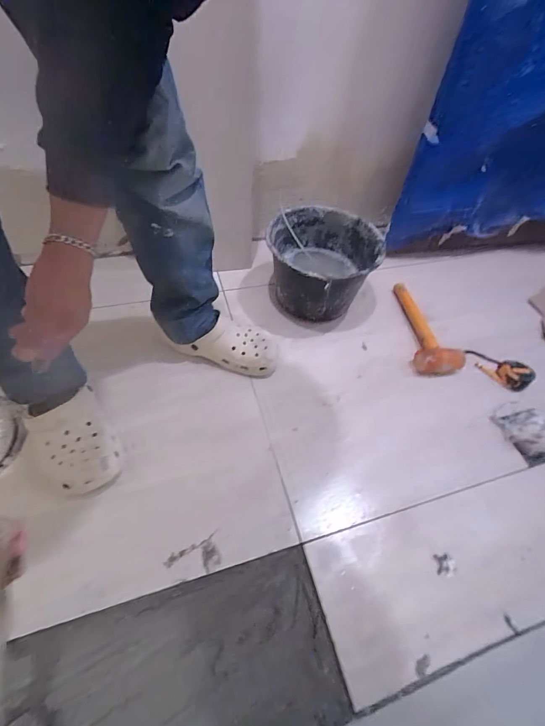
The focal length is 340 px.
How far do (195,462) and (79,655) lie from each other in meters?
0.280

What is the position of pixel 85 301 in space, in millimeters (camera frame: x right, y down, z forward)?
(-214, -70, 384)

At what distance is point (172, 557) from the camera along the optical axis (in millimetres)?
505

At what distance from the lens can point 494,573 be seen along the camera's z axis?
1.910ft

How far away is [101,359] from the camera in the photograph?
76.7cm

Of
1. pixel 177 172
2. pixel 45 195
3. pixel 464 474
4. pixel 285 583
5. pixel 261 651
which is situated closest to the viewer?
pixel 177 172

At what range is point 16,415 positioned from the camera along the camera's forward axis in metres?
0.625

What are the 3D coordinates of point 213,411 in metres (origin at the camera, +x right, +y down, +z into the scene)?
(-0.117, 0.096, 0.661)

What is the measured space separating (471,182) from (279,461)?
34.81 inches

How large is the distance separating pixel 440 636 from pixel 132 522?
475 millimetres

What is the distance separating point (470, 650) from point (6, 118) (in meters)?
1.149

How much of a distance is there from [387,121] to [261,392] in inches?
32.82

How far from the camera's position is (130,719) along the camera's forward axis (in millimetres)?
406

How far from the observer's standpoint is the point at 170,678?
43.1cm

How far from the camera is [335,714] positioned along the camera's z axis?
42.0 centimetres

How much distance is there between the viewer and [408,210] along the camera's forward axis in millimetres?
952

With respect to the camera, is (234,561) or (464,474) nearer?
(234,561)

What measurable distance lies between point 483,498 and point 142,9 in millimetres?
789

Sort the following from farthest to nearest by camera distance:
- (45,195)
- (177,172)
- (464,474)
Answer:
(45,195)
(464,474)
(177,172)

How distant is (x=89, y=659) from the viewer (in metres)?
0.428

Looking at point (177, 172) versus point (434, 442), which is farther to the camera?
point (434, 442)

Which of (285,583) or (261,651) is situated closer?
(261,651)

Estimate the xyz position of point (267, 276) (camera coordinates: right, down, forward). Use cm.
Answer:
(-1.5, -25.1, 97.9)
